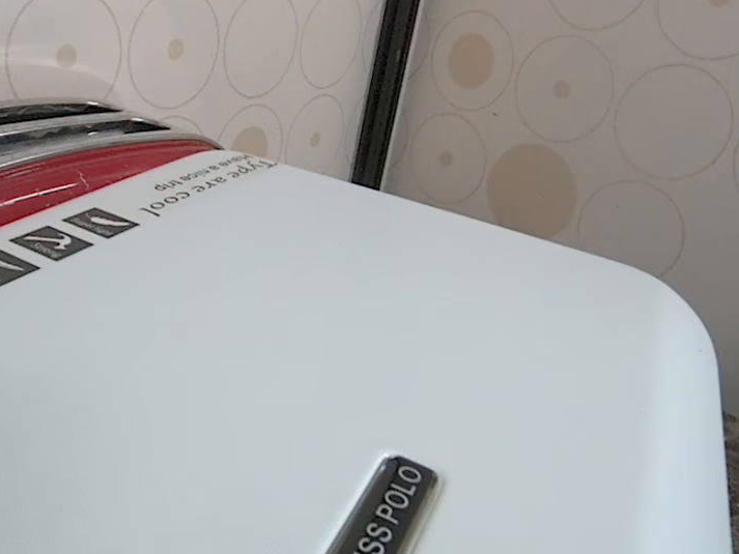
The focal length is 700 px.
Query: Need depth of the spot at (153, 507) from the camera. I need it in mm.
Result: The spot at (153, 507) sits about 161 mm away.
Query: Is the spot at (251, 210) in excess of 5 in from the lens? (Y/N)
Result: Y
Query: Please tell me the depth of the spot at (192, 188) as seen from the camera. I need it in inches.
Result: The camera is 12.2 in from the spot at (192, 188).
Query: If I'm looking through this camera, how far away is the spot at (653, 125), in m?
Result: That's 0.736 m.
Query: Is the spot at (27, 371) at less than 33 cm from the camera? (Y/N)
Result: Y
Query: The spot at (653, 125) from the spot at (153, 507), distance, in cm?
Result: That's roughly 68.9 cm.
